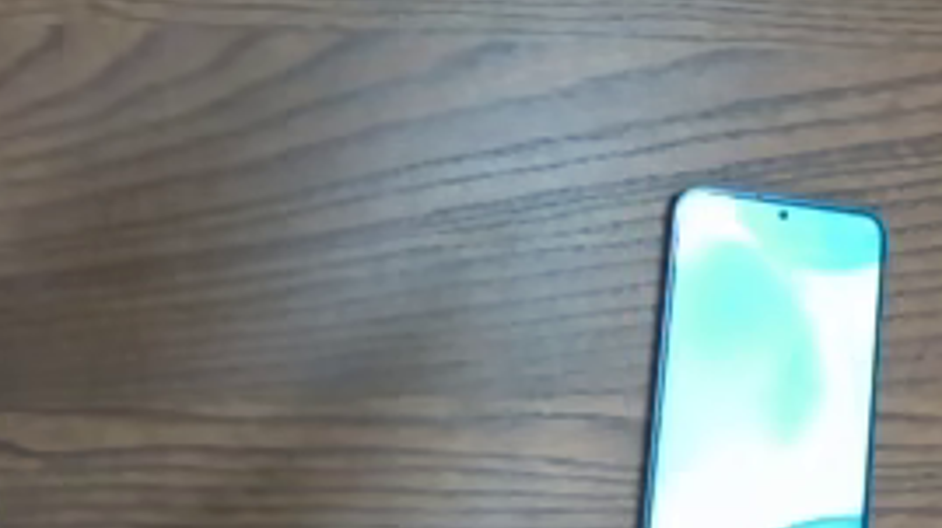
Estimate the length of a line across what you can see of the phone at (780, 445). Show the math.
Physical size ≈ 7.4 cm
Endpoints: (653, 434), (870, 453)
Size in pixels = √((870 - 653)² + (453 - 434)²) = 218 px
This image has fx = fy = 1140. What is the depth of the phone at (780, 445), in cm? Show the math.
Distance from the camera = focal length · physical size / size in pixels = 1140 · 7.4 / 218 = 38.7 cm
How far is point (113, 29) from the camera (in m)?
0.370
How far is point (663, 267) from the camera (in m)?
0.386
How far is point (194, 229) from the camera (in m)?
0.364
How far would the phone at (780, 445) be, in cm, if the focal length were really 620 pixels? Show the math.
Distance from the camera = focal length · physical size / size in pixels = 620 · 7.4 / 218 = 21.0 cm
